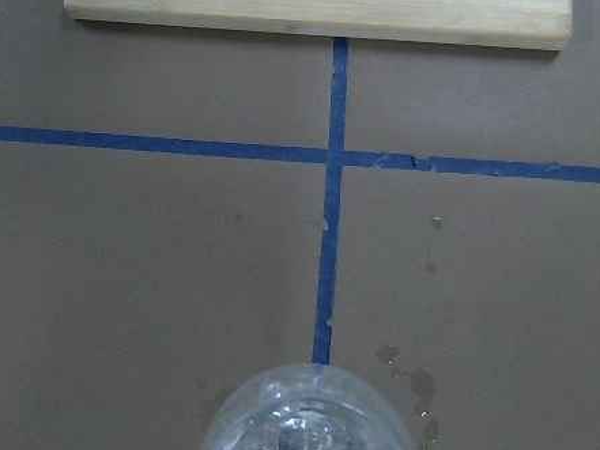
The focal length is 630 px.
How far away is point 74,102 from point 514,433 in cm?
33.8

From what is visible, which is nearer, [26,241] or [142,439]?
[142,439]

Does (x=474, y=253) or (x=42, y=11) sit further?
(x=42, y=11)

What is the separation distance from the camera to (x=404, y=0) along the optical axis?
40.3 centimetres

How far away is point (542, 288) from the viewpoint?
38.4 cm

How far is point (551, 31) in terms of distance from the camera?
397mm

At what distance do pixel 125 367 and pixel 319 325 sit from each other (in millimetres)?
118

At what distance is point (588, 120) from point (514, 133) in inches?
1.83

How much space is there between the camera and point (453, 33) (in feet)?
1.32

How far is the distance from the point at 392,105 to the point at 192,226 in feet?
0.49

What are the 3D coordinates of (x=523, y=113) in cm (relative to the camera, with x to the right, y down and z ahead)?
(14.1, -7.1, 40.5)

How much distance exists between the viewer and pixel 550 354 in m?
0.38

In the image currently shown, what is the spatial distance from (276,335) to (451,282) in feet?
0.36

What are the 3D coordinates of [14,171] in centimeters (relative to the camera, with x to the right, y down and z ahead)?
(-18.7, -3.5, 40.0)

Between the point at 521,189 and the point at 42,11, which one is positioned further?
the point at 42,11

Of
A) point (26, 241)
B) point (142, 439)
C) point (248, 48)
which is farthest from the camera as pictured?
point (248, 48)

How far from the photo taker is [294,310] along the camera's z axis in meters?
0.38

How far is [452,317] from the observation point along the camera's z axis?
38.0cm

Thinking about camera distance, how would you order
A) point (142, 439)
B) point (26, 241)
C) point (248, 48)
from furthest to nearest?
point (248, 48)
point (26, 241)
point (142, 439)

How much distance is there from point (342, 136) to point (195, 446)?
8.16 inches

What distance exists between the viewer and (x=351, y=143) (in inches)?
15.83

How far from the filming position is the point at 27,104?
410 mm

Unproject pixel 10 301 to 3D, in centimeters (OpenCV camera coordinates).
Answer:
(-18.0, 4.8, 38.4)
